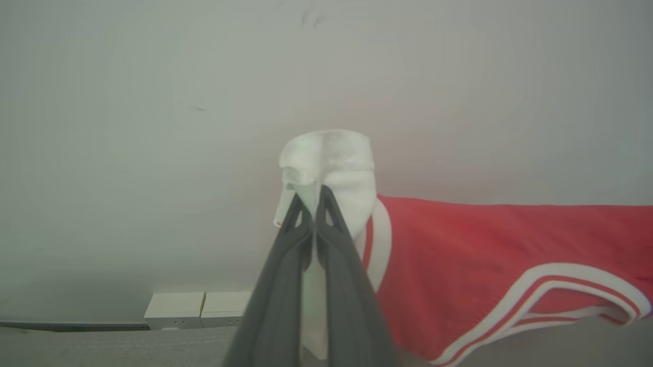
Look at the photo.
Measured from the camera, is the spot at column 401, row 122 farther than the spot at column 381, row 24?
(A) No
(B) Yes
B
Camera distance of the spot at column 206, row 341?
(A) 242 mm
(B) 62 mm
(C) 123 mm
A
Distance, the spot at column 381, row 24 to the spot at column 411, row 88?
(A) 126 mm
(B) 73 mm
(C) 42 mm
B
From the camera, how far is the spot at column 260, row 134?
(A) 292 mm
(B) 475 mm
A
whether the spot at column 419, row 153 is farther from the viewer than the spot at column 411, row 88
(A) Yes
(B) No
A
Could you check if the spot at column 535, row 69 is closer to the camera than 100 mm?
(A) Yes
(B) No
B
